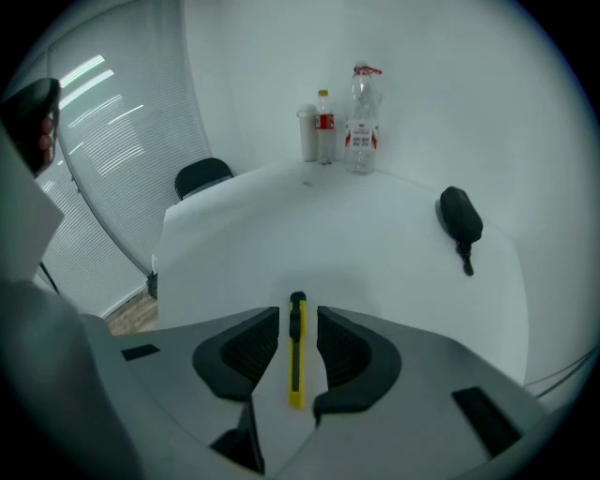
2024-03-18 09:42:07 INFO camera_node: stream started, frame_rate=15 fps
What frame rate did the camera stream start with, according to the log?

The camera stream started at 15 fps.

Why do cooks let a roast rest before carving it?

Resting lets the meat hold on to more of its juices when it is cut.

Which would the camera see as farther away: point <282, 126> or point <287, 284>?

Point <282, 126>.

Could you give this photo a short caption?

A gripper reaches over a white table with bottles standing at the far edge.

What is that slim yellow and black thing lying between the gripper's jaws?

It looks like a utility knife.

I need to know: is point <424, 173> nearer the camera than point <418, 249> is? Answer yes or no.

No.

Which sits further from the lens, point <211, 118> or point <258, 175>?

Point <211, 118>.

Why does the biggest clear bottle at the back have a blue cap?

Its cap is red, not blue.

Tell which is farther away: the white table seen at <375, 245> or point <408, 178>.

Point <408, 178>.

